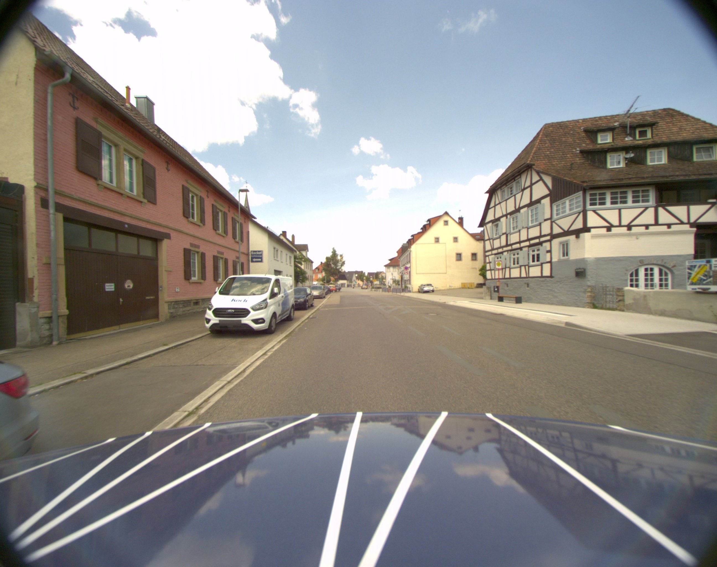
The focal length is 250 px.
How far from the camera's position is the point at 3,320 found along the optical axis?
5862 mm

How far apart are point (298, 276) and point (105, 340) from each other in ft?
118

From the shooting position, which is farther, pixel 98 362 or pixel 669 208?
pixel 669 208

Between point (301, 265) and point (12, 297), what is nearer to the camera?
point (12, 297)

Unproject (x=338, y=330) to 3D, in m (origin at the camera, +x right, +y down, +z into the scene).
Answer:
(-0.77, 1.62, 9.17)

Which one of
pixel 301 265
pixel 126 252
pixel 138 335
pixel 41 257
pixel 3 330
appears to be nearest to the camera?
pixel 3 330

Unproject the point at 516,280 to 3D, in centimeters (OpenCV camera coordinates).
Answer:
(1101, -39, 1775)

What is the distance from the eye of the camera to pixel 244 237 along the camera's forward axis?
20.2m

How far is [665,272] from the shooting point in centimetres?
1205

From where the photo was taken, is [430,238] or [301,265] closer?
[430,238]

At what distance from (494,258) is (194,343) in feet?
68.5

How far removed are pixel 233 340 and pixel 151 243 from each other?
6.57 meters

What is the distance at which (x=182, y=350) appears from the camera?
6.73 m

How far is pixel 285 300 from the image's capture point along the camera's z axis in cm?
982

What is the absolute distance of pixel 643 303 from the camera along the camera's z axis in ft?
32.6

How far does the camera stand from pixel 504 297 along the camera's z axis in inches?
695

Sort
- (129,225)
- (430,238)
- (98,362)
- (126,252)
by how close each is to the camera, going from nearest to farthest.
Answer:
1. (98,362)
2. (129,225)
3. (126,252)
4. (430,238)

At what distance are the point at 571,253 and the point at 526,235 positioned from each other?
3.83 m

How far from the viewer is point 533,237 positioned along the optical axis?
15996 mm

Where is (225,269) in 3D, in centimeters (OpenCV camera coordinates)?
(-895, -109, 1671)

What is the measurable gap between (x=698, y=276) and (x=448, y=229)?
121 feet

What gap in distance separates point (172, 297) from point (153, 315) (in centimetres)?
114

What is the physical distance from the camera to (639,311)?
33.1ft
